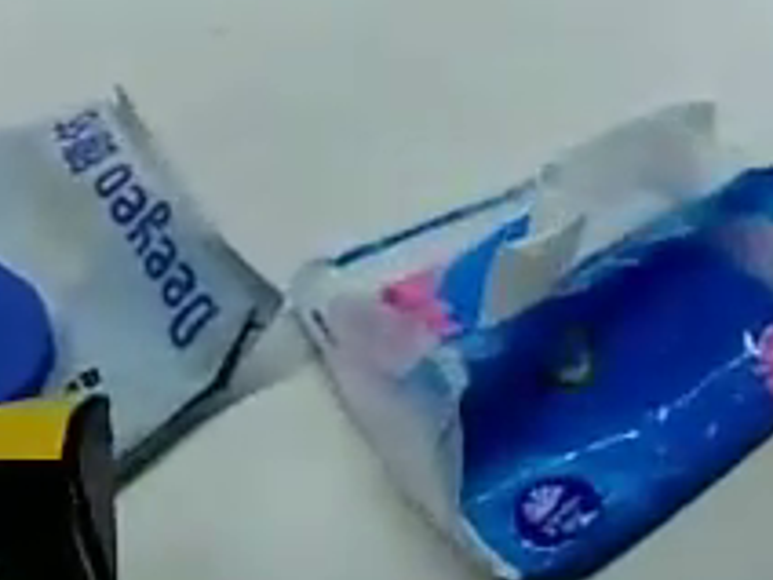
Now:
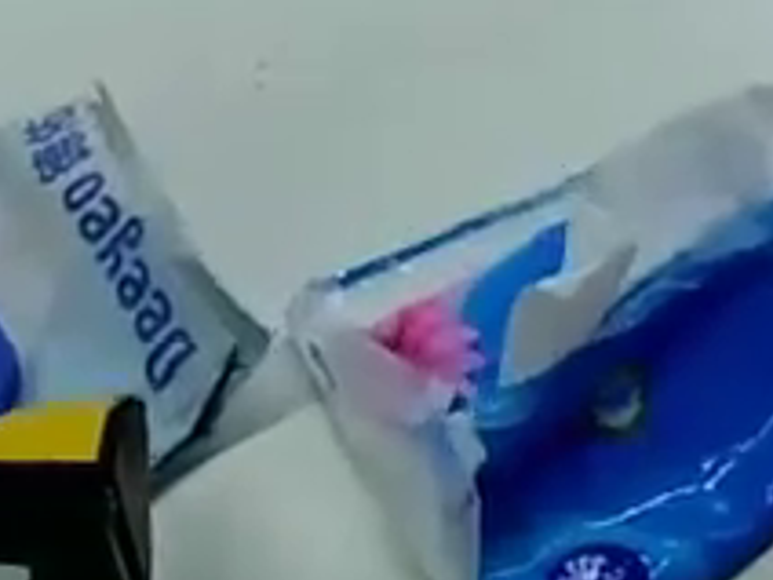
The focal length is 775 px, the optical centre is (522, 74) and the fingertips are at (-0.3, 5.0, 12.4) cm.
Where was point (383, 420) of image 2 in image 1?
[374, 372]
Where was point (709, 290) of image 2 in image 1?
[647, 267]
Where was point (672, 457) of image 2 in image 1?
[617, 407]
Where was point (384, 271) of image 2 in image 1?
[373, 254]
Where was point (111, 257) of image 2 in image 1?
[140, 236]
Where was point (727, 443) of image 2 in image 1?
[664, 398]
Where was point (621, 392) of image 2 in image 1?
[573, 353]
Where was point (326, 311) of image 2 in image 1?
[326, 284]
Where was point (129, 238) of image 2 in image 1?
[156, 220]
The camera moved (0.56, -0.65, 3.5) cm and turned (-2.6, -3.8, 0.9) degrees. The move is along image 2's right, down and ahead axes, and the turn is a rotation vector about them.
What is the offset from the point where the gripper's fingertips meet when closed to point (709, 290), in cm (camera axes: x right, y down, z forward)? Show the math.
Same point in image 1: (647, 267)
Lens distortion: small
With the camera's turn undone = (647, 267) rotated by (2.6, 3.8, -0.9) degrees = (702, 230)
Parallax in y = 230 - 290 = -60 px
Pixels from centre = 230 - 74 = 156 px
Depth = (focal length * move down - pixels from centre * move ahead) / parallax = (775 * (-0.65) - 156 * 3.5) / (-60) = (-503.75 - 546) / (-60) = -1049.75 / (-60) = 17.5 cm
Right of the camera ~ 4.4 cm
Down from the camera ~ 5.1 cm
Offset = (right, down, depth) - fingertips = (4.4, 5.1, 17.5) - (-0.3, 5.0, 12.4) = (4.7, 0.1, 5.1) cm
Between the fingers? no
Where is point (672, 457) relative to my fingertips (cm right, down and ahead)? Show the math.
Same point in image 1: (617, 407)
Lens distortion: too large to triangulate
Depth by eye ~ 14.9 cm
Right of the camera ~ 3.2 cm
Down from the camera ~ 8.2 cm
Offset = (right, down, depth) - fingertips = (3.2, 8.2, 14.9) - (-0.3, 5.0, 12.4) = (3.5, 3.2, 2.5) cm
Between the fingers? no
